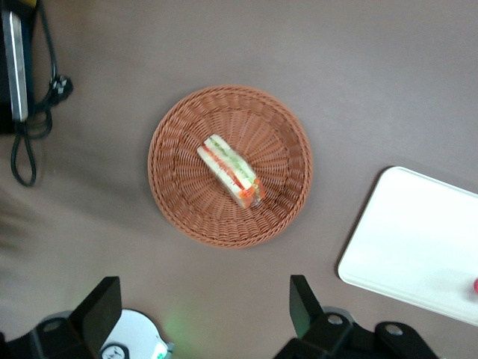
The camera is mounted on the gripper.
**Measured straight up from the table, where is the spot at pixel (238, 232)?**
3.5 centimetres

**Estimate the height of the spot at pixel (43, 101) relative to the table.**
1.5 centimetres

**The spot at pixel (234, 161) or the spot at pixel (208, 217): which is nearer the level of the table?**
The spot at pixel (208, 217)

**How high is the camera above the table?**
55.9 centimetres

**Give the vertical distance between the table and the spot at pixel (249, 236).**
4.5 centimetres

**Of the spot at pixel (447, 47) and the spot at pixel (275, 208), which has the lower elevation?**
The spot at pixel (447, 47)

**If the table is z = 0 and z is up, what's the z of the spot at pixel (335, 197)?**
0.0 centimetres

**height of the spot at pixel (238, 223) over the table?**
1.7 centimetres

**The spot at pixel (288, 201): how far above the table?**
3.4 centimetres

